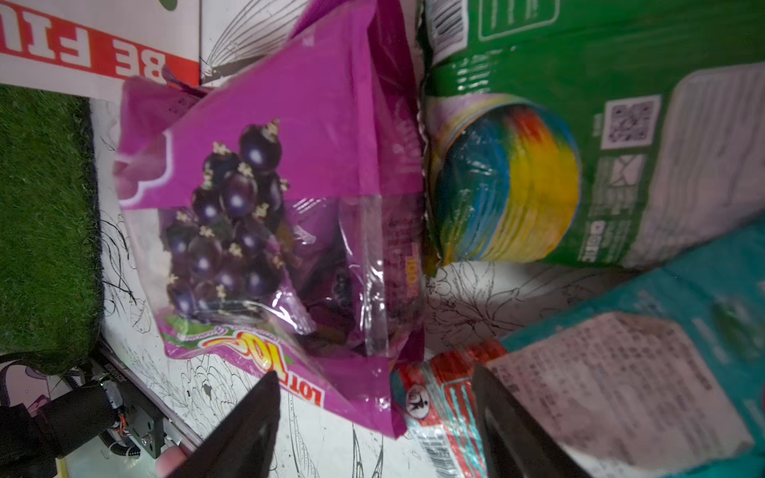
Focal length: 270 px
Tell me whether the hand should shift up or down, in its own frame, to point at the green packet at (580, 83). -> up
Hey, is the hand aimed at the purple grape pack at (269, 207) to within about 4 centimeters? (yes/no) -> No
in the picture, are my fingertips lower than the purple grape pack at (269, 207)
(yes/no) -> Yes
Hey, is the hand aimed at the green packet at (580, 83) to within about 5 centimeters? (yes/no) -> No
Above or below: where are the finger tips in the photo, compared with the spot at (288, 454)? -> Above
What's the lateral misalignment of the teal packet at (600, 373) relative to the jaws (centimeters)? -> 7.2 to the right
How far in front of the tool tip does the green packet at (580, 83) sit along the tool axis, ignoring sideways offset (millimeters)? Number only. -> 24
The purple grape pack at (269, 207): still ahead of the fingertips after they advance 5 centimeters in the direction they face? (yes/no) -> No
